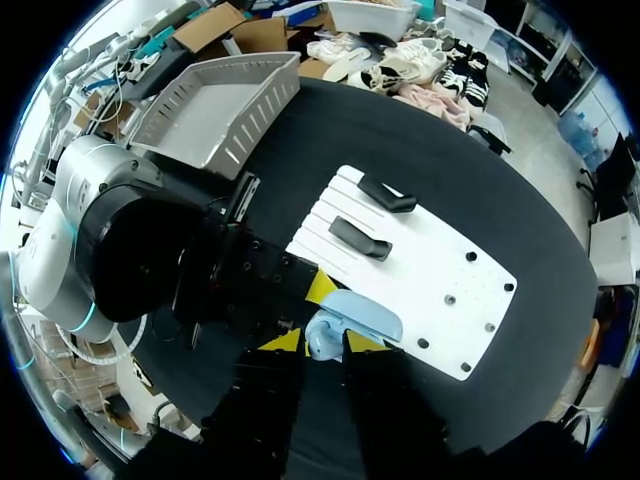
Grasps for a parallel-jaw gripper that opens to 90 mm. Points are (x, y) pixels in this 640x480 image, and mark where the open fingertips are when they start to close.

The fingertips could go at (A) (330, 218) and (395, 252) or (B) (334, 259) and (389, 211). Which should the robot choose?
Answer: A

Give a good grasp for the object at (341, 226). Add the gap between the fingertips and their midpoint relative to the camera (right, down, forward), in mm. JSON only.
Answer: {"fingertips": [[332, 217], [393, 255]], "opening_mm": 82, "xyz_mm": [44, -17, 235]}

